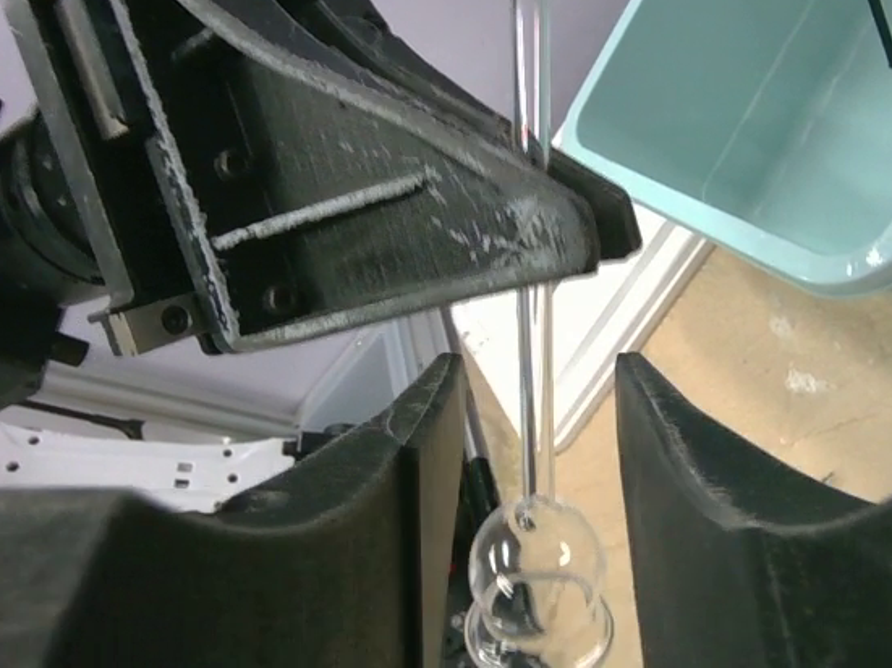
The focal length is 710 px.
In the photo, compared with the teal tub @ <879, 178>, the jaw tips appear lower.
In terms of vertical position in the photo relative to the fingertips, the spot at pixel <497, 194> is further up.
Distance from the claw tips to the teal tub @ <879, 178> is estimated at 31 centimetres.
